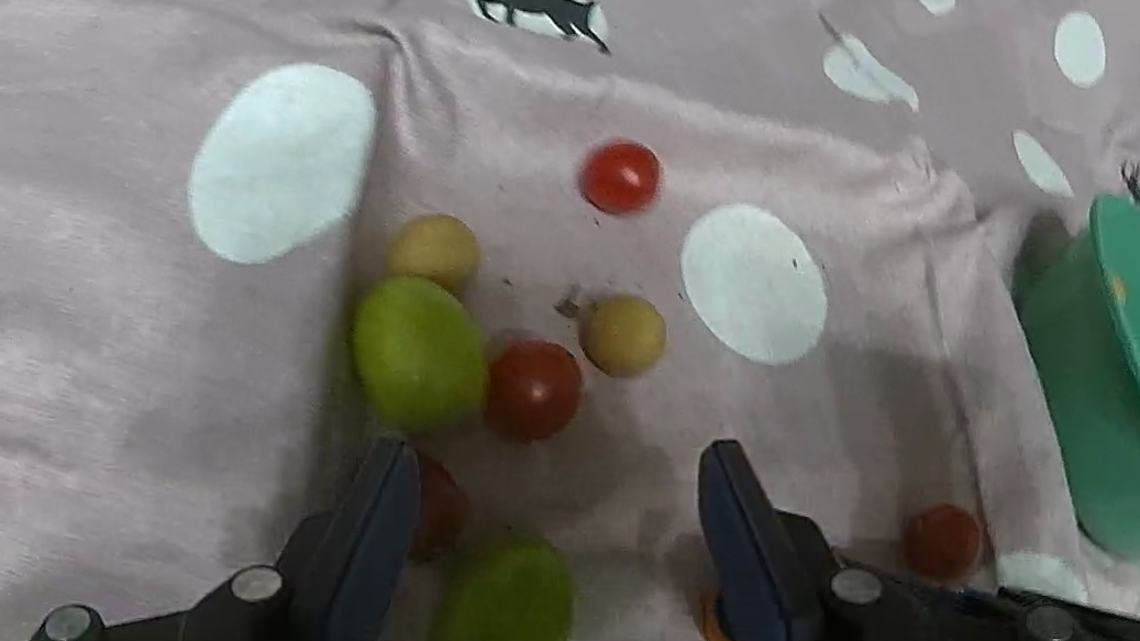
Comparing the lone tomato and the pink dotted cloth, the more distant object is the lone tomato.
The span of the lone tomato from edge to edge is 3.0 cm.
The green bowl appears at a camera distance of 20.8 cm.
